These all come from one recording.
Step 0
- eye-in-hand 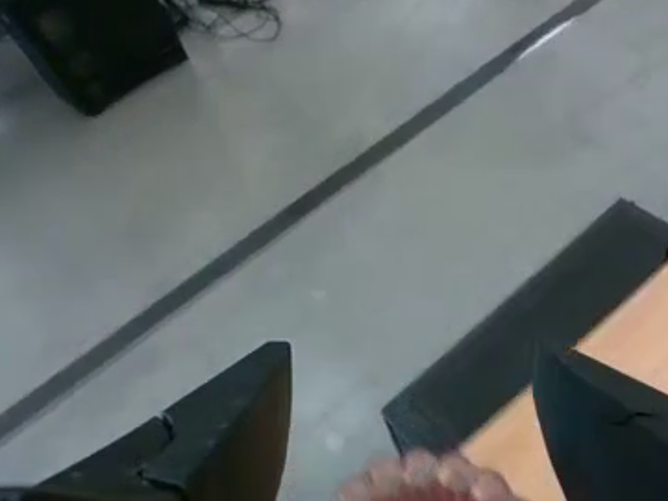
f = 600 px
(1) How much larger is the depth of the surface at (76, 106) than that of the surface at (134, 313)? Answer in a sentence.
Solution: Subtracting the depth of the surface at (134, 313) from that of the surface at (76, 106) gives 2.0 feet.
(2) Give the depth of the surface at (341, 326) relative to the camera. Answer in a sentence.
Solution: The surface at (341, 326) is at a depth of 4.7 feet.
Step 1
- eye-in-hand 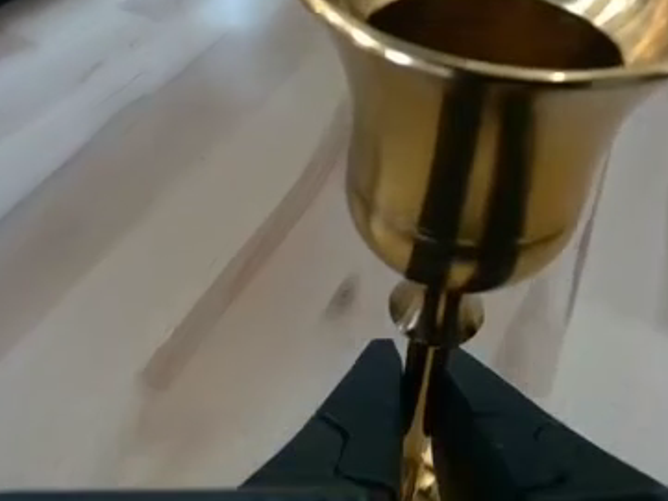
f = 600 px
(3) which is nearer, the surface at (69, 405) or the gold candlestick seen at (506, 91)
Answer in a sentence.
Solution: Of the surface at (69, 405) and the gold candlestick seen at (506, 91), the one in front from the camera's view is the gold candlestick seen at (506, 91).
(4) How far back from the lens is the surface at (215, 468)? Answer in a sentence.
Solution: The surface at (215, 468) has a depth from the camera of 0.6 feet.
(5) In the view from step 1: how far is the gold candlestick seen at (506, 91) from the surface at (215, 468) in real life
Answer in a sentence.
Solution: The surface at (215, 468) and the gold candlestick seen at (506, 91) sit about 0.5 feet from each other.
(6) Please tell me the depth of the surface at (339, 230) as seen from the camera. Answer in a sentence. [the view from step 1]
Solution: Relative to the camera, the surface at (339, 230) sits at a depth of 0.9 feet.
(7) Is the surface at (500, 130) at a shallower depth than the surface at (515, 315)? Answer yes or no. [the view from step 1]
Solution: yes
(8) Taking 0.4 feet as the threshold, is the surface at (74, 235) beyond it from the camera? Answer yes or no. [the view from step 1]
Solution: yes
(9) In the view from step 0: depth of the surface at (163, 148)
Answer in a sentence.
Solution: Measured from the camera, the surface at (163, 148) is 6.8 feet away.
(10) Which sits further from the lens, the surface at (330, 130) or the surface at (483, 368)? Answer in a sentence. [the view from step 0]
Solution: Between the surface at (483, 368) and the surface at (330, 130), the object deeper in the scene is the surface at (330, 130).
